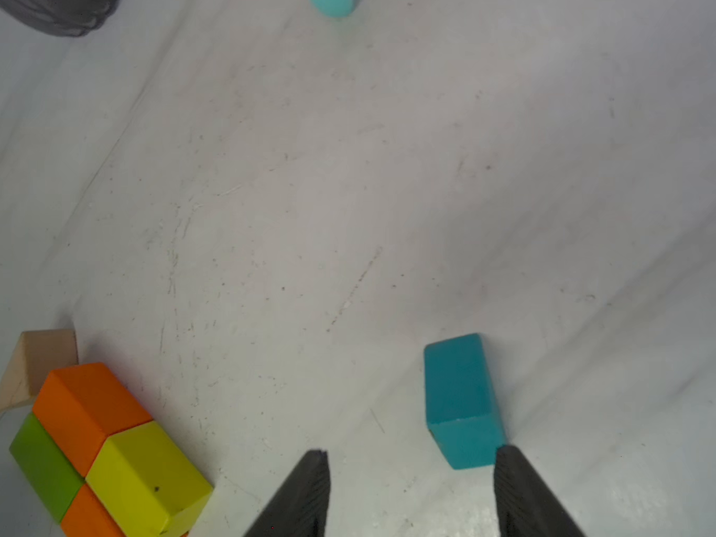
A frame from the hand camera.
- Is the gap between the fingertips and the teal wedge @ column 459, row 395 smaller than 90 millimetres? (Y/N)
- Y
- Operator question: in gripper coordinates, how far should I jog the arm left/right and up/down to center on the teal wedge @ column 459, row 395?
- right by 22 millimetres / down by 31 millimetres
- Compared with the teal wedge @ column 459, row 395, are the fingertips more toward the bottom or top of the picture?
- bottom
